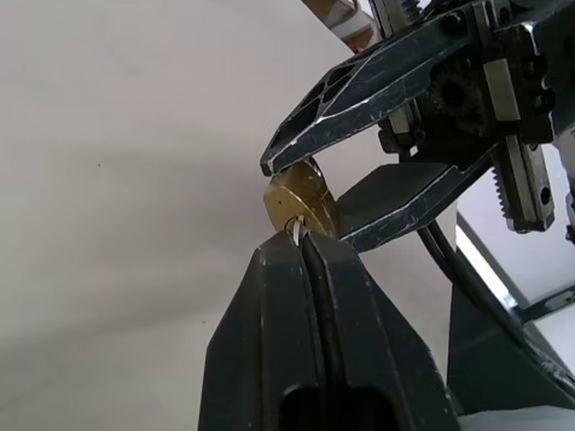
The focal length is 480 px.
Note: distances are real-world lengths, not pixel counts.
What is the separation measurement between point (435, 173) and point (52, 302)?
145 mm

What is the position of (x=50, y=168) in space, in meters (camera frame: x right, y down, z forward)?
(-0.109, -0.022, 0.211)

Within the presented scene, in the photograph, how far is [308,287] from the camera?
0.074m

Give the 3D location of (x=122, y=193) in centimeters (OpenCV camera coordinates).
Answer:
(-8.2, -1.1, 23.2)

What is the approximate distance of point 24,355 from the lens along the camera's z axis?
0.159 meters

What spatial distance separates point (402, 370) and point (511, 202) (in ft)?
0.396

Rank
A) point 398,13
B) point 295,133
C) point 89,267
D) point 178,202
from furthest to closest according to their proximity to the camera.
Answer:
point 178,202, point 89,267, point 398,13, point 295,133

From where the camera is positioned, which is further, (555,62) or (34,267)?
(34,267)

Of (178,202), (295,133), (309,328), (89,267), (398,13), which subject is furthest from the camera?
(178,202)

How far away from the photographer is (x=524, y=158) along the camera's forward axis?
5.90 inches

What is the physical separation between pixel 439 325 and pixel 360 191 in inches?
11.33

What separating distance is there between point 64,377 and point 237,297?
0.405 feet

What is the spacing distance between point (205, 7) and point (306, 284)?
1.371 ft

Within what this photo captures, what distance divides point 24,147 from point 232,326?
0.606 ft

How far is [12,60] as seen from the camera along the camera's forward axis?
0.234 m

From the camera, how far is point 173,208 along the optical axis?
9.87 inches

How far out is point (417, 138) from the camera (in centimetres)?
16.1

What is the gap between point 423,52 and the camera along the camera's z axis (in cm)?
12.7

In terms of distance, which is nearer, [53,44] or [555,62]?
[555,62]

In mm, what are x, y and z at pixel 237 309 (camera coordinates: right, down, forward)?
(-8, 14, 72)

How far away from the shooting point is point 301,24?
582 mm

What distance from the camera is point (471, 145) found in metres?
0.148

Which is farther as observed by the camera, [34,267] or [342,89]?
[34,267]
